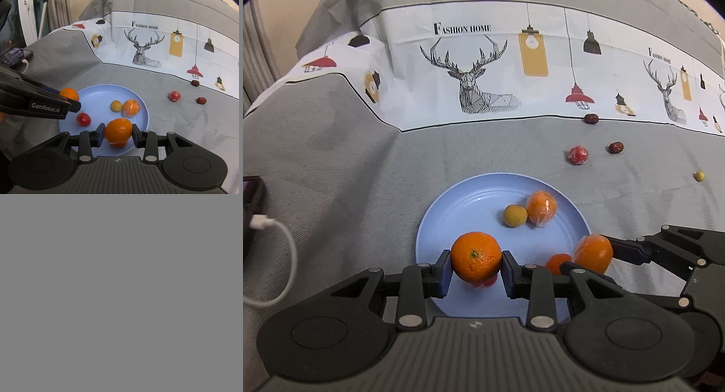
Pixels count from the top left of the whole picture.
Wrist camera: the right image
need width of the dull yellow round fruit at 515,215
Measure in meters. ~0.029 m
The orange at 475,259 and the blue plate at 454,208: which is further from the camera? the blue plate
